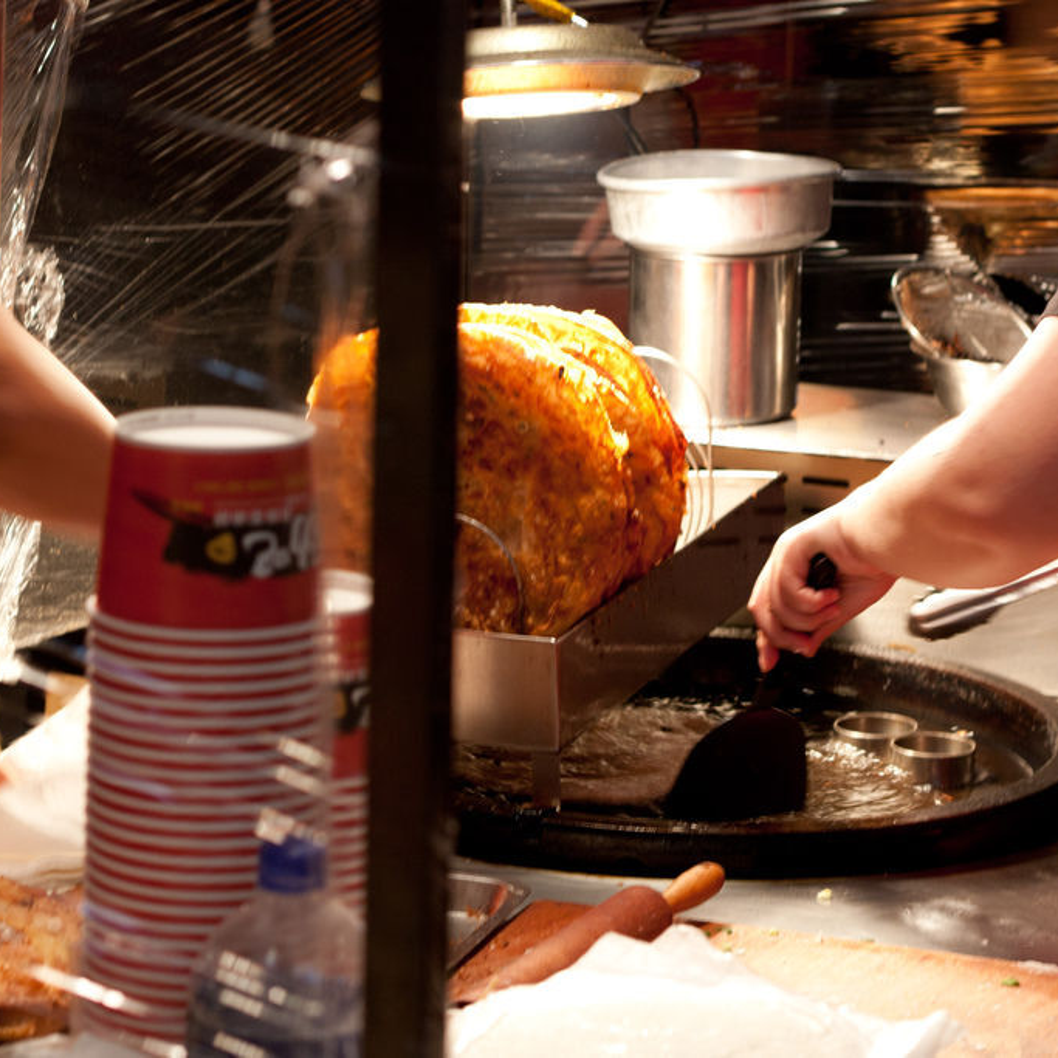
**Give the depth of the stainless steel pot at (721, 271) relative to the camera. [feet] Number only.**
9

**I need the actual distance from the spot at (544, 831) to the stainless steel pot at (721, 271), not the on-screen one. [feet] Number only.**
3

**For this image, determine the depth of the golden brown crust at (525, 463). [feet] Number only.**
7

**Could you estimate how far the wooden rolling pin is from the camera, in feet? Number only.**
6

